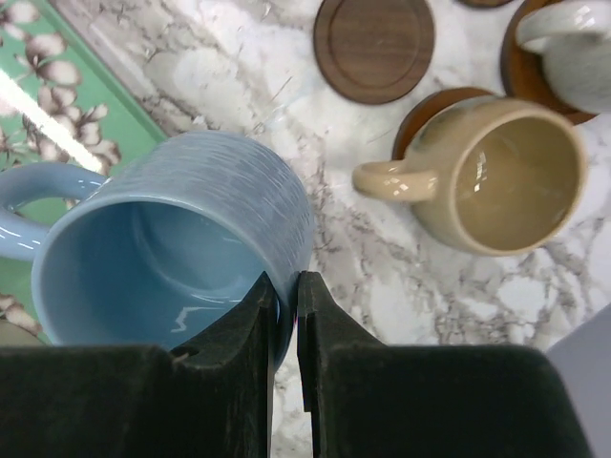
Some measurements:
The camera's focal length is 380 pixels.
estimated width of the tan-brown cup seen at 491,174 = 10.4 centimeters.
the brown coaster seen at 374,45 z-depth = 27.0 centimeters.
